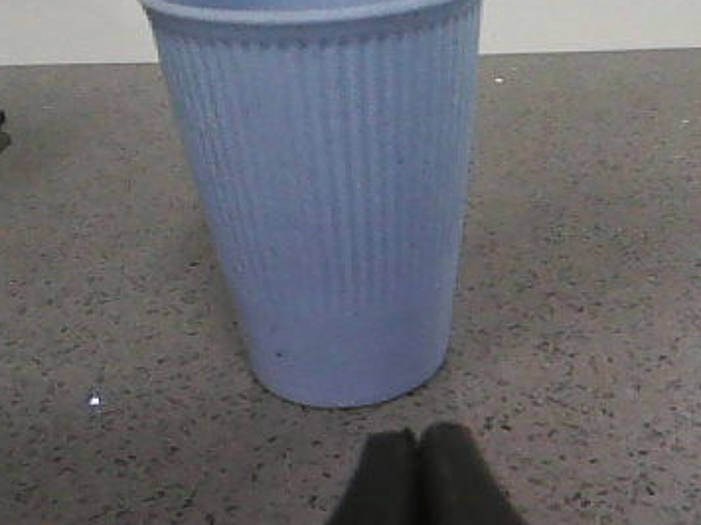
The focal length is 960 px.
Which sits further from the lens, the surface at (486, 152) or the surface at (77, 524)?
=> The surface at (486, 152)
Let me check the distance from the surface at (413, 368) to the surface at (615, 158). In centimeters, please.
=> 18.7 centimeters
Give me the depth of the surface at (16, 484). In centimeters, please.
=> 24.2 centimeters
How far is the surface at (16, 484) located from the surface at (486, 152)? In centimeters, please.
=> 24.4 centimeters
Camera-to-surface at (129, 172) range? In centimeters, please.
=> 42.4 centimeters
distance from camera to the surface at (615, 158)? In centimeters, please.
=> 40.1 centimeters
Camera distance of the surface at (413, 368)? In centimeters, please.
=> 25.7 centimeters
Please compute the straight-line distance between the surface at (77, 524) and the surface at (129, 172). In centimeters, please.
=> 22.1 centimeters
